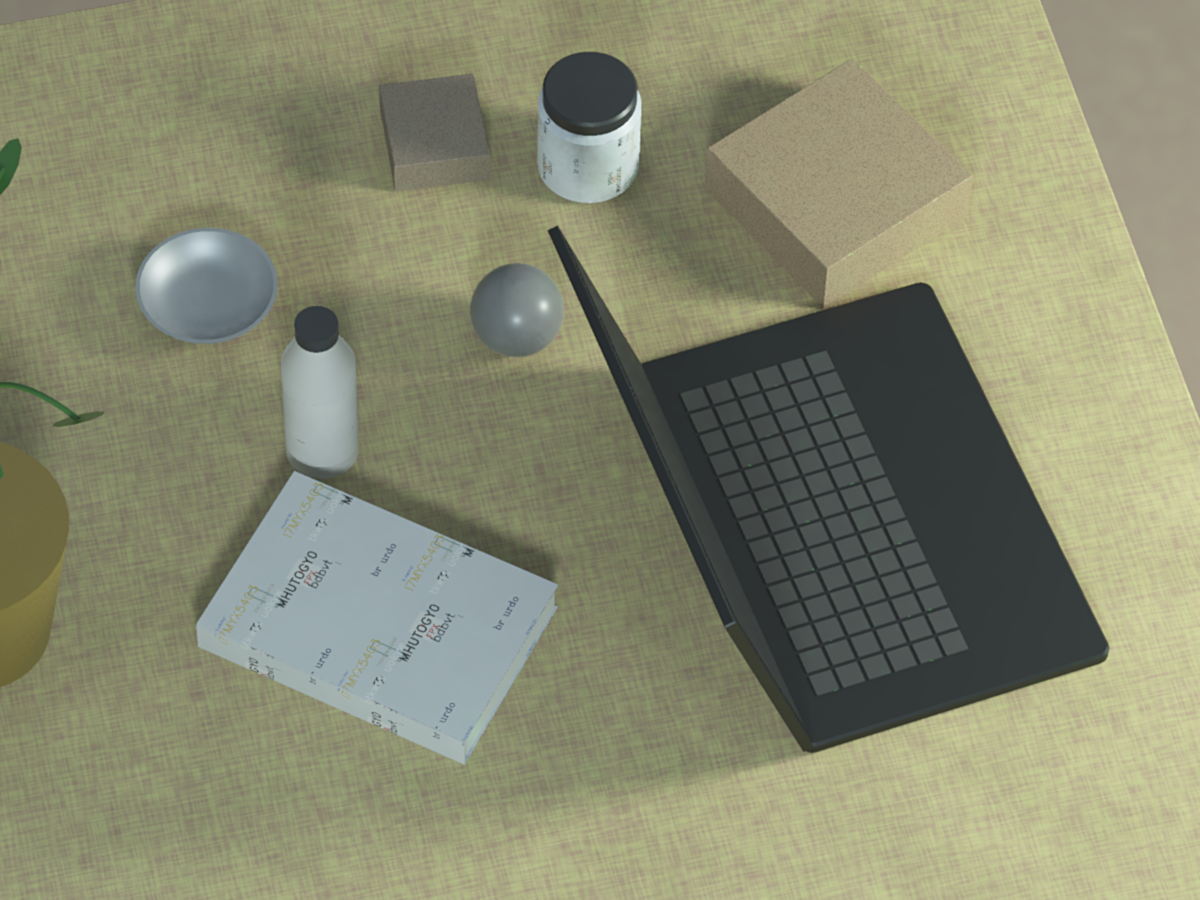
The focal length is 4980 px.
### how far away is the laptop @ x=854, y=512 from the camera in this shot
3.46 metres

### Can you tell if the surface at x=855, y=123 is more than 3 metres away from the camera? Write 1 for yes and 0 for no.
1

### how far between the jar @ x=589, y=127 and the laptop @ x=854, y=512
0.34 metres

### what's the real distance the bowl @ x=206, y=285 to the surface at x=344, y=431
0.19 metres

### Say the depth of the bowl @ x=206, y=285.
3.57 metres

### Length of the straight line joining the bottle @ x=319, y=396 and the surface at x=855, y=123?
0.47 metres

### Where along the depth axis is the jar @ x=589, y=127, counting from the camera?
3.54 metres

